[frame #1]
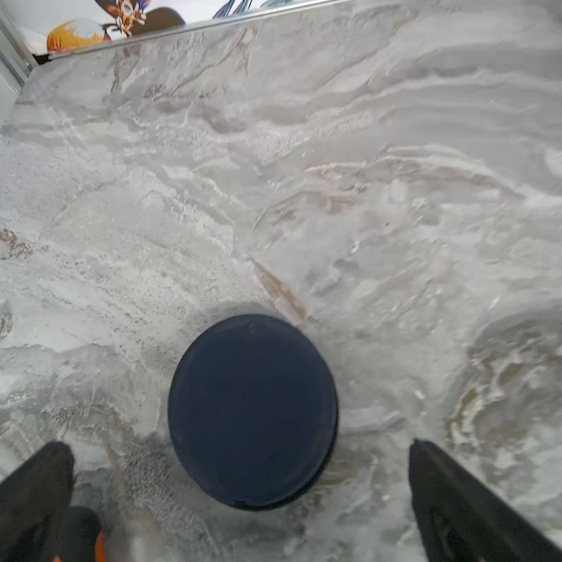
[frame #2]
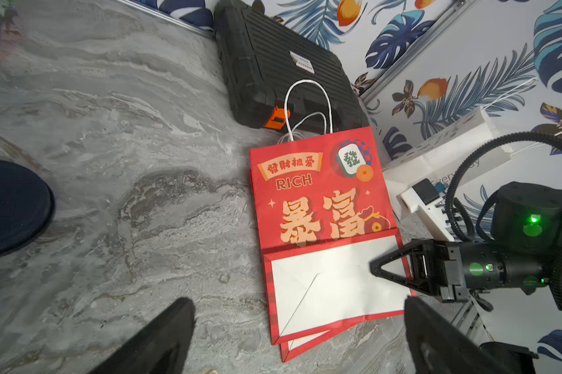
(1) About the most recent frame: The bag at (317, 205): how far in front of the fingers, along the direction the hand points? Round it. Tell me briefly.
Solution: Roughly 23 centimetres.
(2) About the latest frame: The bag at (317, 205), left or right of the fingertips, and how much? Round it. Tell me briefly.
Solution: 3 centimetres to the right to line up with the bag at (317, 205).
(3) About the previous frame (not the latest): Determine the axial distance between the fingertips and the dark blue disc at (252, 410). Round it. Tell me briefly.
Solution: The dark blue disc at (252, 410): 5 centimetres.
